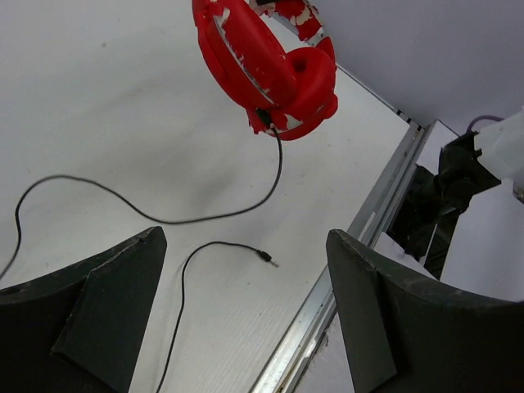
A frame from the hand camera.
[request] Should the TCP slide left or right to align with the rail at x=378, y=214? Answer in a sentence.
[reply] The rail at x=378, y=214 lies to the gripper's right.
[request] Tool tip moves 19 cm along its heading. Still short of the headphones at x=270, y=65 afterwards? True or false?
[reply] False
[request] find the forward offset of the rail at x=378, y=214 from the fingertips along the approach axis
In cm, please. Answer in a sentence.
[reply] Along the tool axis, the rail at x=378, y=214 sits beyond the tool tip by 23.9 cm.
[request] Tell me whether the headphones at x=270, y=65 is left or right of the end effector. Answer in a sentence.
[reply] Measured against the claw, the headphones at x=270, y=65 lies right.
